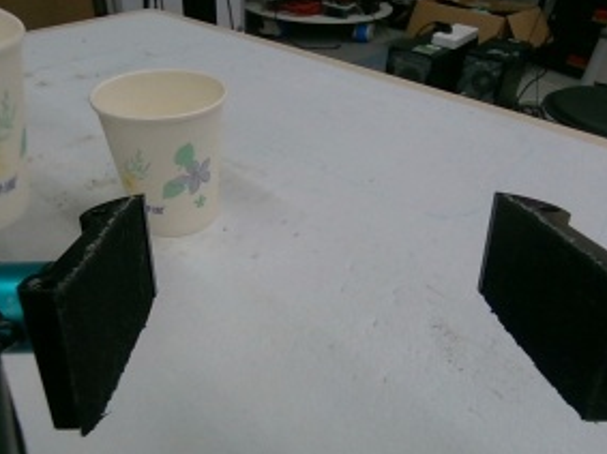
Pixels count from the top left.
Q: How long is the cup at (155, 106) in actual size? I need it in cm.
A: Roughly 9.8 centimetres at its longest.
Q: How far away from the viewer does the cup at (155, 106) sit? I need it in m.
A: Approximately 0.285 metres.
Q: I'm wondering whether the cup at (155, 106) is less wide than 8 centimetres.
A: Yes
